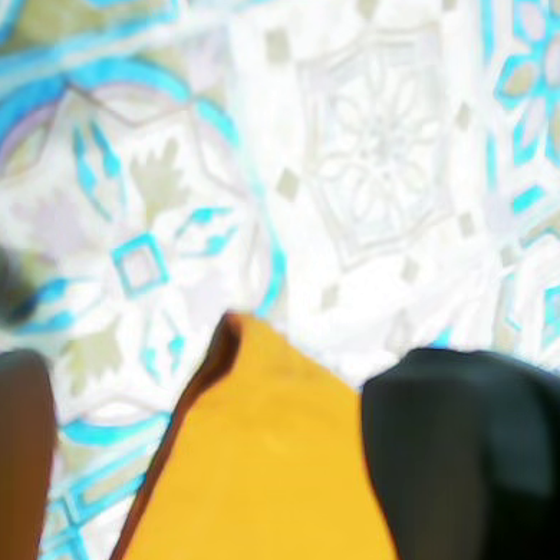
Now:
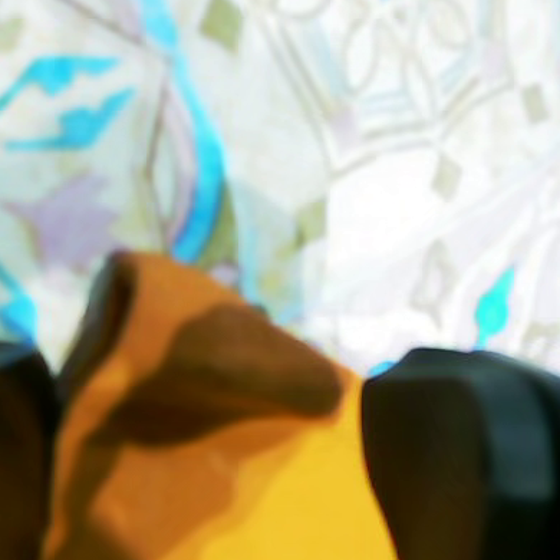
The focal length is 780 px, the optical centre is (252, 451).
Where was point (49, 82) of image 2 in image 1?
[201, 221]
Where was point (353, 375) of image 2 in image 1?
[350, 389]
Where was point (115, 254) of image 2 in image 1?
[226, 314]
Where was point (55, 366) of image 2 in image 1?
[188, 375]
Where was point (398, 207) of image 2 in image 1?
[380, 288]
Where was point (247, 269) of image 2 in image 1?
[292, 324]
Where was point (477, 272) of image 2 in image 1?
[426, 328]
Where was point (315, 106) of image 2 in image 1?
[335, 230]
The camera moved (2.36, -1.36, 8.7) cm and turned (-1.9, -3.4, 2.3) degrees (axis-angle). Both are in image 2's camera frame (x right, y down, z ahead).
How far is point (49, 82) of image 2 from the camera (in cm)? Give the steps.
In image 1: (201, 221)
Lens distortion: small
Without the rotation = (201, 221) rotated by (1.9, 3.4, -2.3) degrees = (237, 195)
Parallax in x = 237 - 49 = 188 px
Pixels from centre = 237 - 252 = -15 px
Depth = (focal length · move right - pixels from centre · move ahead) / parallax = (780 · 2.36 - (-15) · 8.7) / 188 = (1840.8 - (-130.5)) / 188 = 1971.3 / 188 = 10.5 cm
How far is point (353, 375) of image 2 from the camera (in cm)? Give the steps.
In image 1: (350, 389)
Lens distortion: small
Without the rotation = (350, 389) rotated by (1.9, 3.4, -2.3) degrees = (395, 357)
Parallax in x = 395 - 353 = 42 px
Pixels from centre = 395 - 252 = 143 px
Depth = (focal length · move right - pixels from centre · move ahead) / parallax = (780 · 2.36 - 143 · 8.7) / 42 = (1840.8 - 1244.1) / 42 = 596.7 / 42 = 14.2 cm
